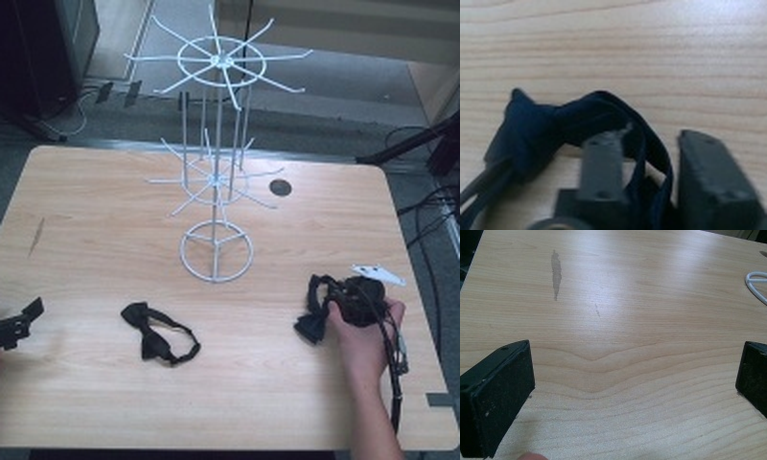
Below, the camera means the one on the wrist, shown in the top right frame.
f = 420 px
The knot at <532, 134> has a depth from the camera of 10 cm.
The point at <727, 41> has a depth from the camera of 14 cm.
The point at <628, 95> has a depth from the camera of 13 cm.
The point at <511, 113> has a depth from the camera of 11 cm.
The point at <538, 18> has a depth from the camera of 15 cm.
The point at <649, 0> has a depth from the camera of 15 cm.
